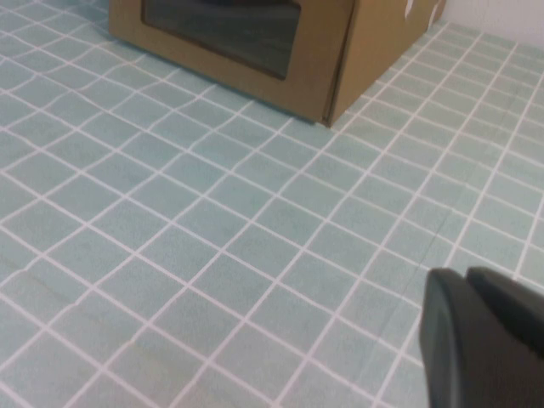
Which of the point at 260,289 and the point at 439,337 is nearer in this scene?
the point at 439,337

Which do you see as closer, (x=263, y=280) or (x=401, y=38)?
(x=263, y=280)

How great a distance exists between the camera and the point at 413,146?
51.9cm

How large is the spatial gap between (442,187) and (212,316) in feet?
0.83

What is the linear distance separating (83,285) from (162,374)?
0.09 meters

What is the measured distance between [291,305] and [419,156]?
0.759 feet

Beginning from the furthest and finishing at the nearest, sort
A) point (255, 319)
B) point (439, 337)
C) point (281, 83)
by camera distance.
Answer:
1. point (281, 83)
2. point (255, 319)
3. point (439, 337)

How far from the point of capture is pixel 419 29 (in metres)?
0.69

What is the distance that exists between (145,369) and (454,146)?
1.233 feet

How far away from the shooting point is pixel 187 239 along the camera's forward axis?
393mm

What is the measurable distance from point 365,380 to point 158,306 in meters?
0.14

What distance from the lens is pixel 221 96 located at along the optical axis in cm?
53.9

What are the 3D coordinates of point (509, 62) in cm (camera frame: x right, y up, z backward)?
(32.1, 19.4, -68.2)

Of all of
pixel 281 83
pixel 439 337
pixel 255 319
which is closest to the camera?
pixel 439 337

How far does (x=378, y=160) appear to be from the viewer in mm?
495

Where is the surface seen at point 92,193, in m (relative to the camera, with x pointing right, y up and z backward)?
(-0.138, 0.013, -0.411)

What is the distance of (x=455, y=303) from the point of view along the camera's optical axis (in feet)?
0.29

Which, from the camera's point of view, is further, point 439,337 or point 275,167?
point 275,167

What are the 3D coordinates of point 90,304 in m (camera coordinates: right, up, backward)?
(-0.115, -0.063, -0.341)

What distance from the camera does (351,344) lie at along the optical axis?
0.34 metres

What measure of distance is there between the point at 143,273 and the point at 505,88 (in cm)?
49.8

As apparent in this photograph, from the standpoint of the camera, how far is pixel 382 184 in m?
0.47

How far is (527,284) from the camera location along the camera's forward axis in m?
0.40
